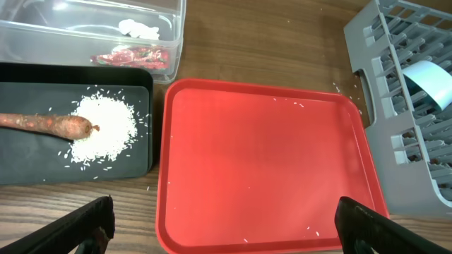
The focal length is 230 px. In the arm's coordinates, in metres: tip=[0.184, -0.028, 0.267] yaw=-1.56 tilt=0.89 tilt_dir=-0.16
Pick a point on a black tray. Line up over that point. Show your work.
Black tray: pixel (35, 159)
Going straight down, the gripper lands at: (185, 223)
Offset right in the image ≈ -0.226 m
Offset up in the image ≈ 0.082 m
Image right, in the arm's axes = (cos(yaw), sin(yaw)) = (cos(-1.56), sin(-1.56)) = (0.011, -1.000)
Image up, in the arm's axes = (-sin(yaw), cos(yaw)) = (1.000, 0.011)
Move = offset right * image right + offset up * image up = -0.226 * (0.011, -1.000) + 0.082 * (1.000, 0.011) = (0.080, 0.227) m
Target = tip + move = (0.184, -0.028) + (0.080, 0.227) = (0.264, 0.199) m
Distance to move = sqrt(0.080^2 + 0.227^2) = 0.241 m
Lined up before moving (within 0.02 m)? 0.241 >= 0.02, so no
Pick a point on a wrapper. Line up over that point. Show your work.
Wrapper: pixel (131, 56)
Going straight down, the gripper lands at: (185, 223)
Offset right in the image ≈ -0.111 m
Offset up in the image ≈ 0.246 m
Image right, in the arm's axes = (cos(yaw), sin(yaw)) = (cos(-1.56), sin(-1.56)) = (0.011, -1.000)
Image up, in the arm's axes = (-sin(yaw), cos(yaw)) = (1.000, 0.011)
Move = offset right * image right + offset up * image up = -0.111 * (0.011, -1.000) + 0.246 * (1.000, 0.011) = (0.245, 0.114) m
Target = tip + move = (0.184, -0.028) + (0.245, 0.114) = (0.429, 0.086) m
Distance to move = sqrt(0.245^2 + 0.114^2) = 0.270 m
Lined up before moving (within 0.02 m)? 0.270 >= 0.02, so no
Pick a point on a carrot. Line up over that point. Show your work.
Carrot: pixel (49, 124)
Going straight down, the gripper lands at: (185, 223)
Offset right in the image ≈ -0.209 m
Offset up in the image ≈ 0.127 m
Image right, in the arm's axes = (cos(yaw), sin(yaw)) = (cos(-1.56), sin(-1.56)) = (0.011, -1.000)
Image up, in the arm's axes = (-sin(yaw), cos(yaw)) = (1.000, 0.011)
Move = offset right * image right + offset up * image up = -0.209 * (0.011, -1.000) + 0.127 * (1.000, 0.011) = (0.125, 0.210) m
Target = tip + move = (0.184, -0.028) + (0.125, 0.210) = (0.309, 0.182) m
Distance to move = sqrt(0.125^2 + 0.210^2) = 0.244 m
Lined up before moving (within 0.02 m)? 0.244 >= 0.02, so no
